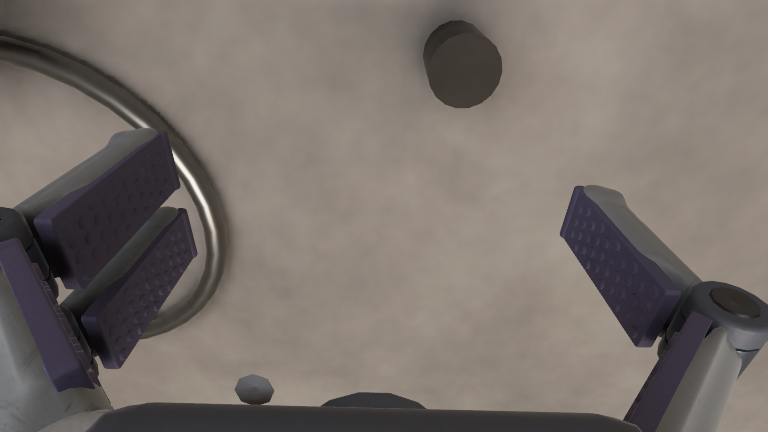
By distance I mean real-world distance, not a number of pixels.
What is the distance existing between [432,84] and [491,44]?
3.6 centimetres

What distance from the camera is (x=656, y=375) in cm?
7.1

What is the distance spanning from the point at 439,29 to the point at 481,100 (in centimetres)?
5.2

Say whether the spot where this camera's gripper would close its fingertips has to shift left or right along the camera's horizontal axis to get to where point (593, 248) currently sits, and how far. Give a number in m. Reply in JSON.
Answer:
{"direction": "right", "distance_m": 0.061}

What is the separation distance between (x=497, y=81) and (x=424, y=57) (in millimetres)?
51

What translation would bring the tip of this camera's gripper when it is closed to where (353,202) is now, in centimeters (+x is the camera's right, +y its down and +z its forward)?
(-2.1, -0.6, 19.2)

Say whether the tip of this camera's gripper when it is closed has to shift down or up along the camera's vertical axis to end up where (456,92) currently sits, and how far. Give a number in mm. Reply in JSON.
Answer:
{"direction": "up", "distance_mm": 64}

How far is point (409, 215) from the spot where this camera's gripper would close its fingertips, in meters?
0.199

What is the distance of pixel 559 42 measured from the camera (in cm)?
26.0

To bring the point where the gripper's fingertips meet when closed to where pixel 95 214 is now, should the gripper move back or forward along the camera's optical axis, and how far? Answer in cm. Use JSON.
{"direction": "back", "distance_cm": 4.1}

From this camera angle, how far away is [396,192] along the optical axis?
31.9 centimetres

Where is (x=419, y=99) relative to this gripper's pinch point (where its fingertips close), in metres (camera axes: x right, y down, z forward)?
(0.026, -0.074, 0.148)

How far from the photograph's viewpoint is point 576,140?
11.60 inches

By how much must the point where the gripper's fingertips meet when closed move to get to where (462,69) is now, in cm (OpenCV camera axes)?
(4.5, -7.5, 9.3)

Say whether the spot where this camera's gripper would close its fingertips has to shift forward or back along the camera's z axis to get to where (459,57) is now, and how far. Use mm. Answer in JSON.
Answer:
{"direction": "forward", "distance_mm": 90}

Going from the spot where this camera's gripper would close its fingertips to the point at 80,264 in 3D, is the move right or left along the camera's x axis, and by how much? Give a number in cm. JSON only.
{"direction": "left", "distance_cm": 6.1}

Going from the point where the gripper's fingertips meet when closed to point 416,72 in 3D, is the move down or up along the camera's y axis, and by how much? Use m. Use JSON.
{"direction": "up", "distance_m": 0.089}

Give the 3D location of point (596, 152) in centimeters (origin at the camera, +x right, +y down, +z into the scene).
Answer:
(15.2, -4.5, 29.9)

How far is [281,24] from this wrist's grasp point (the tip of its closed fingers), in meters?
0.179

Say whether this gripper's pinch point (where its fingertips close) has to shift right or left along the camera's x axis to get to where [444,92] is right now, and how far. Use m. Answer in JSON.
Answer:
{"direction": "right", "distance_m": 0.036}
